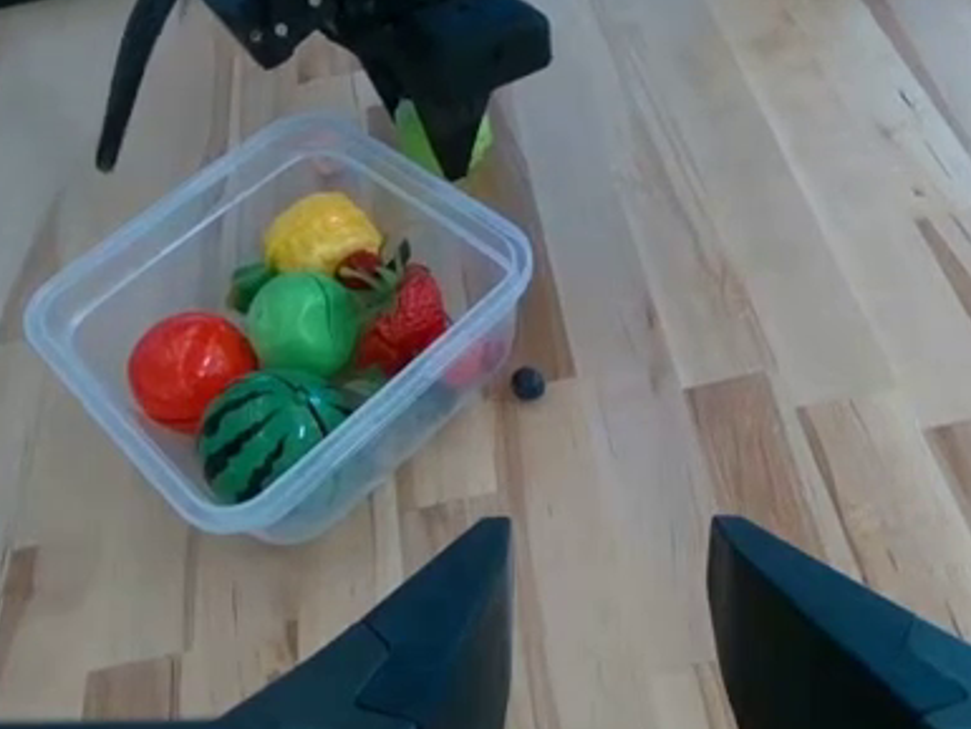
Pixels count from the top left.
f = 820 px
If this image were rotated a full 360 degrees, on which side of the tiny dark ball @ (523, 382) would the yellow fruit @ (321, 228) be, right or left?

left

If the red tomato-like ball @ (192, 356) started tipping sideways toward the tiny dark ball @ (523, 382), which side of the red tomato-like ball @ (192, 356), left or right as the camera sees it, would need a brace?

right

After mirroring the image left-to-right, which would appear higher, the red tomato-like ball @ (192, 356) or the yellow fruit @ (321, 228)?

the yellow fruit

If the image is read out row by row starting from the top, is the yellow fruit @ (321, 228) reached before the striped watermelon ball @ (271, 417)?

yes

